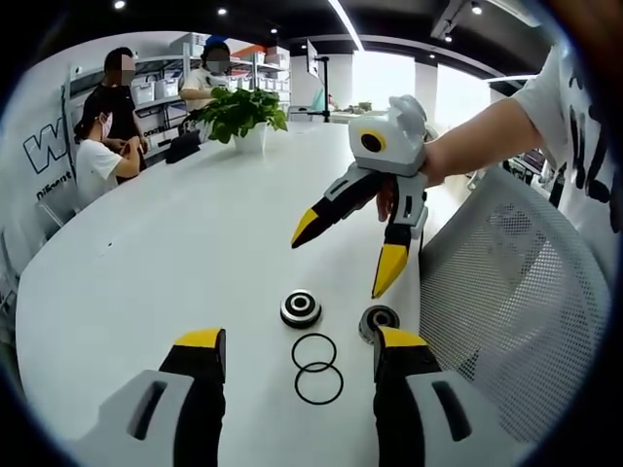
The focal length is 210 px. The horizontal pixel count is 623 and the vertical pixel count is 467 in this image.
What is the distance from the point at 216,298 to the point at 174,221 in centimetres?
25.8

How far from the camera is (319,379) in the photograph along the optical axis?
0.524 ft

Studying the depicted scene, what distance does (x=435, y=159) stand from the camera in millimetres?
209

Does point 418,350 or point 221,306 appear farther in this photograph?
point 221,306

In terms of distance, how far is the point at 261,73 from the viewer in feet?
9.632

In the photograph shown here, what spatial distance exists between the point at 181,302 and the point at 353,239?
27.2 cm

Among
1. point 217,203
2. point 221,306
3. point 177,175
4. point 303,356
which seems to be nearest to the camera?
point 303,356

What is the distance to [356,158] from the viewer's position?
0.718 ft

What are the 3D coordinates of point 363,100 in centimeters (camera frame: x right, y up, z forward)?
(122.8, 311.8, 382.1)

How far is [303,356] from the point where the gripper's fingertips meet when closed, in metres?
0.088

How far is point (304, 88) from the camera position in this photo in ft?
12.068

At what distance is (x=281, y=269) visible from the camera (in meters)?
0.278

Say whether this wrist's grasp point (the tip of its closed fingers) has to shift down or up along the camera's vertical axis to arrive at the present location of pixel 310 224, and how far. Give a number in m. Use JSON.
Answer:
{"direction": "up", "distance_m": 0.074}

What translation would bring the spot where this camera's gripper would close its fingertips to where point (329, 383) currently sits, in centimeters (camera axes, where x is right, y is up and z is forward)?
(1.5, -7.7, 4.1)

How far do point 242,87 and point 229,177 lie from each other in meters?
3.021

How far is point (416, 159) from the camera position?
6.83 inches

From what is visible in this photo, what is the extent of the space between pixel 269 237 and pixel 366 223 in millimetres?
174

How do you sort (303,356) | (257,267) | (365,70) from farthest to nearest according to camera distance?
(365,70) > (257,267) > (303,356)

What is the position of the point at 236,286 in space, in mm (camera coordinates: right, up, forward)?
(-96, -63, 252)

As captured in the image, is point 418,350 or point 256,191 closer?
point 418,350

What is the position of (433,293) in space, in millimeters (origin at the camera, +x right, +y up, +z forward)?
(170, -76, 239)

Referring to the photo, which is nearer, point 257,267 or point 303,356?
point 303,356

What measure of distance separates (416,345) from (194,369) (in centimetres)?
10.1

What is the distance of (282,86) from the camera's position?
130.21 inches

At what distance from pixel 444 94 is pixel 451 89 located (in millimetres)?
250

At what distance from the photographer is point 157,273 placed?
26.2 cm

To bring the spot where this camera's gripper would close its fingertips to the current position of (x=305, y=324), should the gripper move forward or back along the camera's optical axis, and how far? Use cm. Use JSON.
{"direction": "forward", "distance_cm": 8.5}
